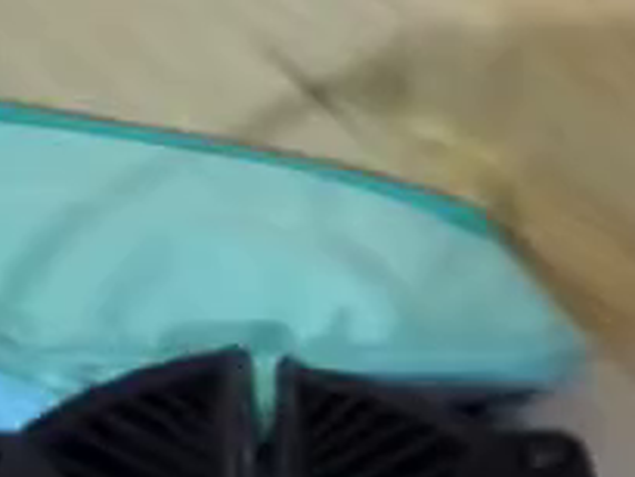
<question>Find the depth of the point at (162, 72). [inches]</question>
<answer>12.1 inches</answer>
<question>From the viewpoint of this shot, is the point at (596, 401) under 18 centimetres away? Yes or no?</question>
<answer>No</answer>
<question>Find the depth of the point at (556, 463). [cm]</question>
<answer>14.7 centimetres</answer>
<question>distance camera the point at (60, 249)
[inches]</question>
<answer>9.8 inches</answer>
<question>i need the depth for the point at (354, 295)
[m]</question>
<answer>0.233 metres</answer>
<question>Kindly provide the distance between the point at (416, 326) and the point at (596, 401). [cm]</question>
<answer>9.9 centimetres</answer>
